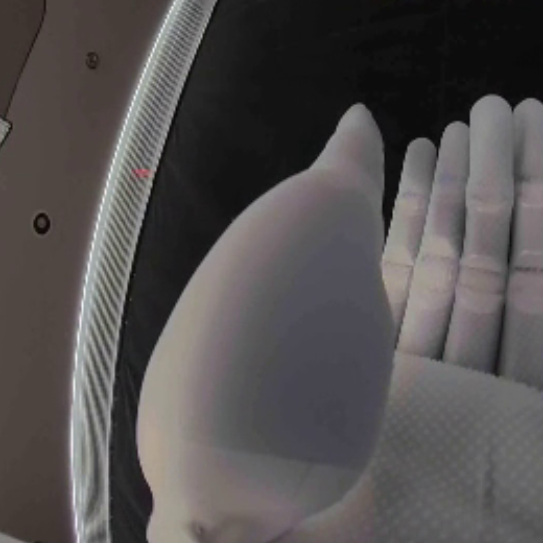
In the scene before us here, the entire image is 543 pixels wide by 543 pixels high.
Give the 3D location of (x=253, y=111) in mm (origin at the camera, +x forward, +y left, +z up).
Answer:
(977, 79, 466)

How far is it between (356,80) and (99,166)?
3.795 feet

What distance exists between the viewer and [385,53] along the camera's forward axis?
659 millimetres

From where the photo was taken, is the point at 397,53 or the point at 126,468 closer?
the point at 397,53

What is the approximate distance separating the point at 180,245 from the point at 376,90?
0.877m

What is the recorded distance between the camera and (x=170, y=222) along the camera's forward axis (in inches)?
48.42

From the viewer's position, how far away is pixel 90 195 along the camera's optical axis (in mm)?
1185

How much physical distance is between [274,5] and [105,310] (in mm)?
1400

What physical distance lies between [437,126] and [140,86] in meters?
1.319

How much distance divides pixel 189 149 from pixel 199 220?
1.050 feet

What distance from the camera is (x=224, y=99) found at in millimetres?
1106

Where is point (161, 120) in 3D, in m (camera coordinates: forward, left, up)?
(1.331, 0.588, 0.591)

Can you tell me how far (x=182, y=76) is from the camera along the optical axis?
1338mm

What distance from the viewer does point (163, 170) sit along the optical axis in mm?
1344

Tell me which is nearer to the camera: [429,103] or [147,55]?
[429,103]

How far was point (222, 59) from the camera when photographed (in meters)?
1.176

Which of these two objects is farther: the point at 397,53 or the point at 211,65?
the point at 211,65

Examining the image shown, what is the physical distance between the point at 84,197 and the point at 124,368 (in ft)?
2.259

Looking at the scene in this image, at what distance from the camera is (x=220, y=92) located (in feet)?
3.726

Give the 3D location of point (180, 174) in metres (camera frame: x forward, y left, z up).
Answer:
(1.232, 0.420, 0.335)

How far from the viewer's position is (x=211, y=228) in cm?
103.4
